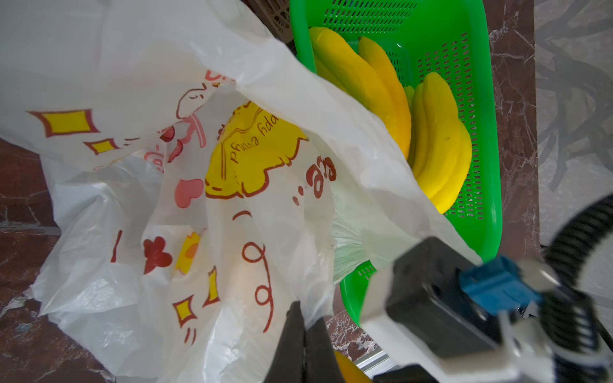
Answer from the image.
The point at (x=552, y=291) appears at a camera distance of 6 centimeters.
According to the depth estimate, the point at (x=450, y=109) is 27 centimeters from the camera.
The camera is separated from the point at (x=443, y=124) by 27 centimeters.
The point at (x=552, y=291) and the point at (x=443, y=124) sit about 25 centimeters from each other.
